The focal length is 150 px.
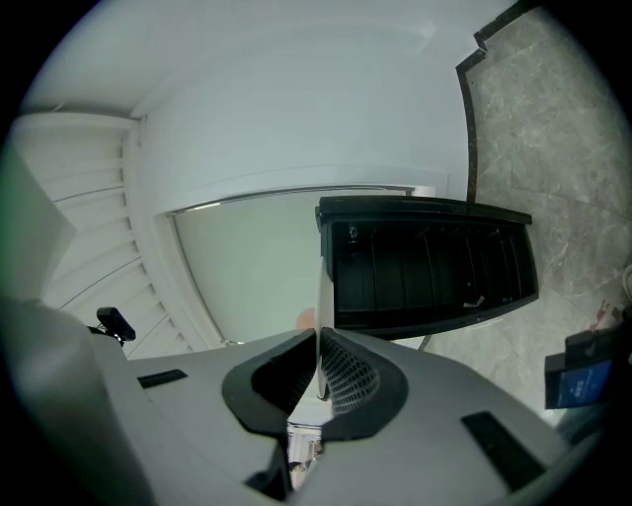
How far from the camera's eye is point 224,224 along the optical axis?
48.51 inches

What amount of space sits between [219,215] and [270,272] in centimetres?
70.9

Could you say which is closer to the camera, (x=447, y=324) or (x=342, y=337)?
(x=342, y=337)

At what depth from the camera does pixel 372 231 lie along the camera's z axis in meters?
0.530

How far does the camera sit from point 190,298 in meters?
1.434

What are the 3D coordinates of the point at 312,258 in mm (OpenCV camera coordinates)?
(-49, 52, 1288)

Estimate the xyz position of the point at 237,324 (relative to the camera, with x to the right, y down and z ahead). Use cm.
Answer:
(-103.6, 92.7, 166.9)

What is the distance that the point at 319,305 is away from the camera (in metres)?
0.111

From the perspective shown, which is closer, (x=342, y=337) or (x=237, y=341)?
(x=342, y=337)

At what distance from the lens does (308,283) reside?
1377 millimetres

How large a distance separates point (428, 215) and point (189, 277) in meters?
2.195

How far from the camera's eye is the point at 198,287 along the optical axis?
1.516m

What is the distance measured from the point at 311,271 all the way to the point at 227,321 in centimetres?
138.5

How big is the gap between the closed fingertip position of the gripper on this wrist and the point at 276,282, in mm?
1373

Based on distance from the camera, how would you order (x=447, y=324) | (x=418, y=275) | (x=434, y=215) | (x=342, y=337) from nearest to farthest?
(x=342, y=337), (x=447, y=324), (x=434, y=215), (x=418, y=275)

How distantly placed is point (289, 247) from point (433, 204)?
3.495 ft

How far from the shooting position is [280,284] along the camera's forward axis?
4.598ft

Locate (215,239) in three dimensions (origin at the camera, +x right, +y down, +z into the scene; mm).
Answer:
(-1002, -125, 1289)

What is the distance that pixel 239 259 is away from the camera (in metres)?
1.341

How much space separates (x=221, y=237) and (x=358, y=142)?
1376mm

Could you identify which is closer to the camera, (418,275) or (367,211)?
(367,211)

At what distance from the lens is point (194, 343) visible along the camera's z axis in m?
1.537

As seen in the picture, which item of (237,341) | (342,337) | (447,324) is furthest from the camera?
(237,341)

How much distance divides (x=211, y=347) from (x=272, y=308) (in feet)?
4.159

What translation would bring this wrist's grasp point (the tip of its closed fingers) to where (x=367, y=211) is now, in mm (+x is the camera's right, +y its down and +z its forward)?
(164, -181, 344)

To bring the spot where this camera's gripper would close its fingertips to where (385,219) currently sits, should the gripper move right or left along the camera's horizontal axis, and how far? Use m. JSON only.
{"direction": "right", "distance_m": 0.228}

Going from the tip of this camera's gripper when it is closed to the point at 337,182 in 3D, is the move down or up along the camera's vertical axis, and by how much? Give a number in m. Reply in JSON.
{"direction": "up", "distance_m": 0.490}
